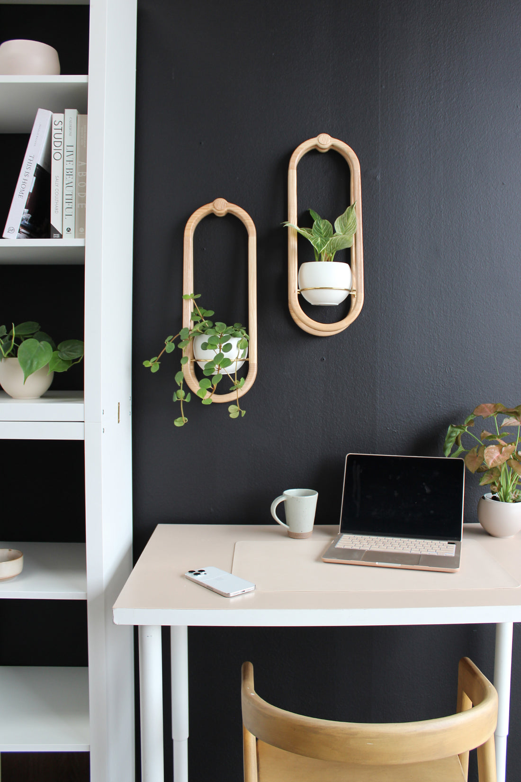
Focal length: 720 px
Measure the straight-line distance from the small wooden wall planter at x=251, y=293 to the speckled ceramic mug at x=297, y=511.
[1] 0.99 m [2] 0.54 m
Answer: 2
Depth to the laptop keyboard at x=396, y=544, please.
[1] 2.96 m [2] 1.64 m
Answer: 2
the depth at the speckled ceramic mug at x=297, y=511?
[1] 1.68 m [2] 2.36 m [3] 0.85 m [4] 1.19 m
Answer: 1
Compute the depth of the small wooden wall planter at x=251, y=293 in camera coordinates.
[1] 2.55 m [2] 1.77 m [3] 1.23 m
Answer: 2
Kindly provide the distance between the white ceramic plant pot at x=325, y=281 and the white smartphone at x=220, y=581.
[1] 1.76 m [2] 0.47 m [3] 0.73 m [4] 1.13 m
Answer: 3
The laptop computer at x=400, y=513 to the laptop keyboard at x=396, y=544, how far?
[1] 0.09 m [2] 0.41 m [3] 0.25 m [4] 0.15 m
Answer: 1
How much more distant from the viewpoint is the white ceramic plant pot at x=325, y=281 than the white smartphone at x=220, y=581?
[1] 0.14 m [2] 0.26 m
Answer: 2
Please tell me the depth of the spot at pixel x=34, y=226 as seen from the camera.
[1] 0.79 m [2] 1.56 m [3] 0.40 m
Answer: 2
